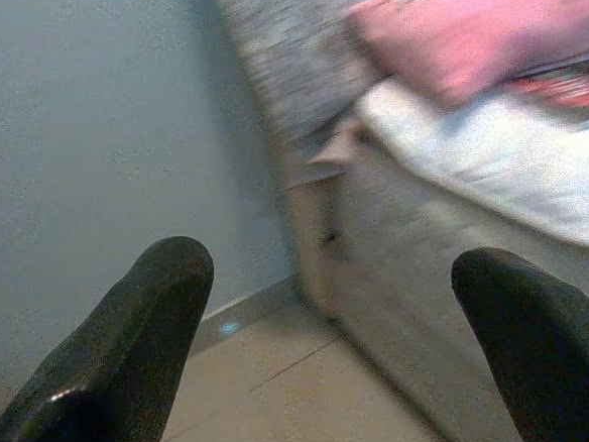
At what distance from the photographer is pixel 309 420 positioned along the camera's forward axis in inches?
32.45

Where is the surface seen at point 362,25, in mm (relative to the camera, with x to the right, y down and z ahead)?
(102, -291, 618)

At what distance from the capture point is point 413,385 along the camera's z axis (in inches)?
30.73

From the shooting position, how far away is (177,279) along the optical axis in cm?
8.1

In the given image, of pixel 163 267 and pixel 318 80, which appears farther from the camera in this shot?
pixel 318 80

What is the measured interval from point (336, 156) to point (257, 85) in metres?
0.16

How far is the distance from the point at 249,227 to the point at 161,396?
848 mm

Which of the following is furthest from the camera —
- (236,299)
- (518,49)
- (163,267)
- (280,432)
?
(236,299)

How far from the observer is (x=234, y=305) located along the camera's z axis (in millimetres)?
997

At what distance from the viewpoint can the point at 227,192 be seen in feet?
2.84

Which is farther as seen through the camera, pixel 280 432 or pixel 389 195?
pixel 280 432

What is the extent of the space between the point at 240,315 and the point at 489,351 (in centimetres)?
97.4

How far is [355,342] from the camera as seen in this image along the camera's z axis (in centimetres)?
91.6

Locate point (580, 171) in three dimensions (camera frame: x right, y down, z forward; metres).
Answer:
(0.282, -0.049, 0.399)

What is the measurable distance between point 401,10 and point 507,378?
572 mm

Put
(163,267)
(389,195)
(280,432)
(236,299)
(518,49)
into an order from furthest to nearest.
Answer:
(236,299), (280,432), (389,195), (518,49), (163,267)

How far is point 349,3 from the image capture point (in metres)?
0.62

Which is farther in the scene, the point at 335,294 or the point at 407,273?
the point at 335,294

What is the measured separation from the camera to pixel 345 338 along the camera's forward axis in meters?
0.95

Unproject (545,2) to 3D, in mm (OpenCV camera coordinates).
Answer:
(302, -263, 492)

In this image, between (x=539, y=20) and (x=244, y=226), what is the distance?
2.092ft

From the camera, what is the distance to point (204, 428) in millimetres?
856

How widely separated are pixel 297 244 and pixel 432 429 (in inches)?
18.36
